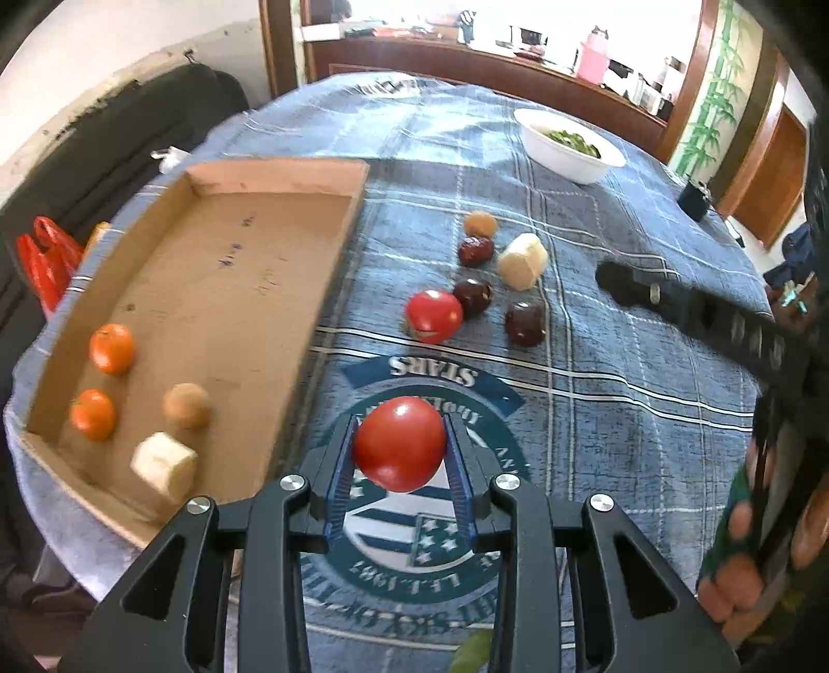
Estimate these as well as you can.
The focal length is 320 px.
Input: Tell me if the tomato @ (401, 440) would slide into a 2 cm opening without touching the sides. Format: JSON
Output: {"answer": false}
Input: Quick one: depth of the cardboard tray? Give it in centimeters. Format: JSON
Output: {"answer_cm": 20.9}
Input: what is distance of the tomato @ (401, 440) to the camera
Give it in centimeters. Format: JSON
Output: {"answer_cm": 10.0}
